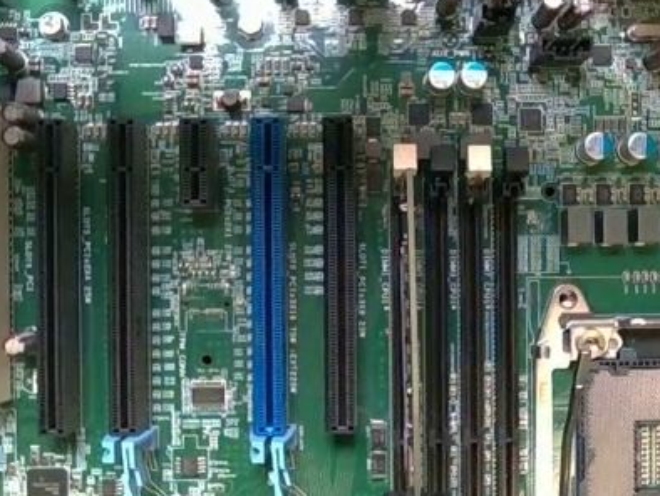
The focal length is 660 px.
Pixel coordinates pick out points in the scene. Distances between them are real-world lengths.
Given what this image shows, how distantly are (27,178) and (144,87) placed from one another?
0.043m

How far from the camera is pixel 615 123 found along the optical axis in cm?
19.5

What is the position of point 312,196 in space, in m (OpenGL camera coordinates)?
(-0.005, 0.015, -0.197)

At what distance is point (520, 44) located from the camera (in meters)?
0.197

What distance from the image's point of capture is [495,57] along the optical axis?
0.197 m

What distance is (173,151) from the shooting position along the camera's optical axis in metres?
0.199

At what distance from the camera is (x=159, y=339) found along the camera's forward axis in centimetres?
19.7

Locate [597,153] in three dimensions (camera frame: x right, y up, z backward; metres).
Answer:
(0.077, 0.027, -0.187)

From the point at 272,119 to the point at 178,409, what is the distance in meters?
0.089

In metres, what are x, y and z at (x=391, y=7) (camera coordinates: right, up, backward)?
(0.019, 0.072, -0.198)

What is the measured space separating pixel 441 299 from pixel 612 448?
68 millimetres

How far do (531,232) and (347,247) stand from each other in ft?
0.181

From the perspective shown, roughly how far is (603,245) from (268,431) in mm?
111

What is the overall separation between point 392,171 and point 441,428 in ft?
0.251

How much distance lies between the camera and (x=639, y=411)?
190mm

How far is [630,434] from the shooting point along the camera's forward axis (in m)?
0.190

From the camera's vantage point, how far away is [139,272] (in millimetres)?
196

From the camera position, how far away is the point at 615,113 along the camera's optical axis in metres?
0.195
